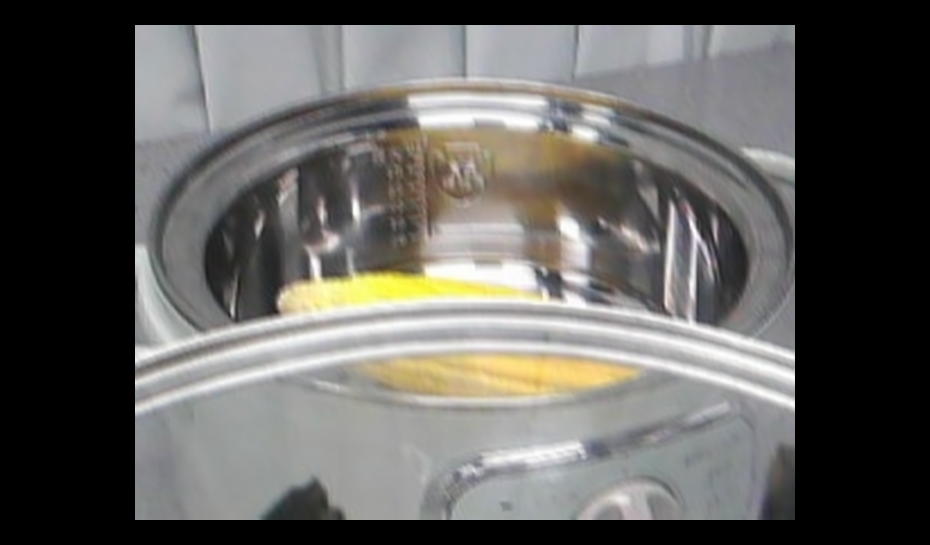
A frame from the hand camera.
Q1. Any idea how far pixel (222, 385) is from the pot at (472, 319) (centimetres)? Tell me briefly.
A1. Approximately 4.4 centimeters.

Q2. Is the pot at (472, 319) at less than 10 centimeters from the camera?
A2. no

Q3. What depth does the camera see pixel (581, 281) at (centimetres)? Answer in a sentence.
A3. The camera is 51.1 centimeters from pixel (581, 281).

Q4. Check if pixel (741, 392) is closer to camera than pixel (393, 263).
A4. yes

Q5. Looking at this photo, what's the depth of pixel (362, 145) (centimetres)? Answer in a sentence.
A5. The camera is 49.7 centimeters from pixel (362, 145).

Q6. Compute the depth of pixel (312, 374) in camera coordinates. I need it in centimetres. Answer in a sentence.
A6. Pixel (312, 374) sits about 20.7 centimeters away.

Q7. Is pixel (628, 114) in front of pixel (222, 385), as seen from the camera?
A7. no

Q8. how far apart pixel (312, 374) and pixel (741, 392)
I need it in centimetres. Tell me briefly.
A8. About 7.9 centimeters apart.

